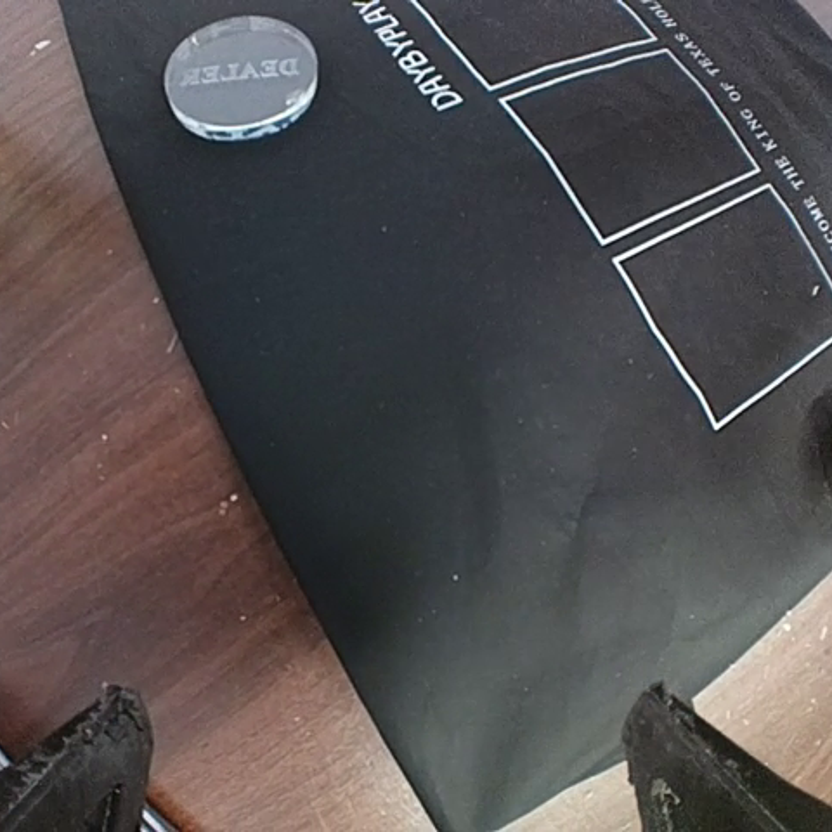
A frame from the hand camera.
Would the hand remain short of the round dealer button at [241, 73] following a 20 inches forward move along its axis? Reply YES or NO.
NO
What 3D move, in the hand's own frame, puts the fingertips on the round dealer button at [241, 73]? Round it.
2 inches to the left, 5 inches up and 7 inches forward
